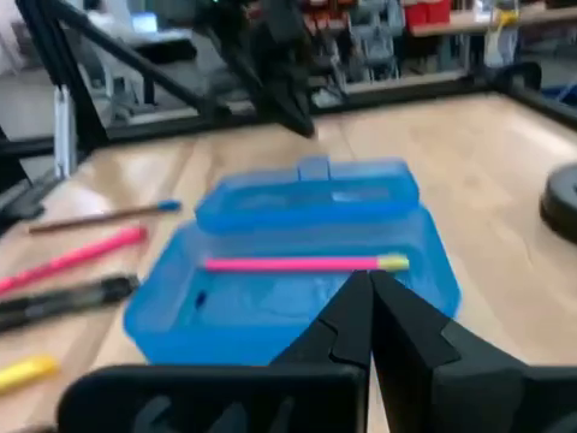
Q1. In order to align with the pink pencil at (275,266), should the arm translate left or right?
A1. Left.

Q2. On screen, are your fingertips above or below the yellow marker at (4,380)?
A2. Above.

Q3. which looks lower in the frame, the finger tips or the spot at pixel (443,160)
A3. The finger tips.

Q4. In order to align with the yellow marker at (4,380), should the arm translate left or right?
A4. Left.

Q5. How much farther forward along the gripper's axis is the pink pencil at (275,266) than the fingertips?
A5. 8.0in.

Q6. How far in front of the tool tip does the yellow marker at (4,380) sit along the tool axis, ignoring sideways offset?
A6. 4.1in.

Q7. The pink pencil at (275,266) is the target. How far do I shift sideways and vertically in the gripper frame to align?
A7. Left: 2.2in and down: 3.9in.

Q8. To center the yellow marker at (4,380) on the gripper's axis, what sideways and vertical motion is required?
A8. Left: 8.7in and down: 5.1in.

